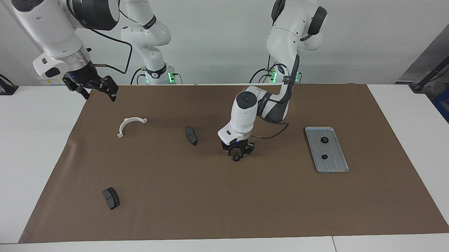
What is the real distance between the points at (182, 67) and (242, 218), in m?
1.472
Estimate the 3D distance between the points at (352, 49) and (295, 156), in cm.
140.1
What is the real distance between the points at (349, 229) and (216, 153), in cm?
59.7
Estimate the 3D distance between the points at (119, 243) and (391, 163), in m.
1.178
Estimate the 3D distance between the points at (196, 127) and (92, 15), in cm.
63.6
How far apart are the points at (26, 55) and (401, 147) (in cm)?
261.6
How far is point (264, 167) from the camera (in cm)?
94.7
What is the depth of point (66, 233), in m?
0.777
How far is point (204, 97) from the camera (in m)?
1.186
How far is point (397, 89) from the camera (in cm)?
125.2
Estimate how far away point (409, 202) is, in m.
0.878
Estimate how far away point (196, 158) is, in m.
0.967
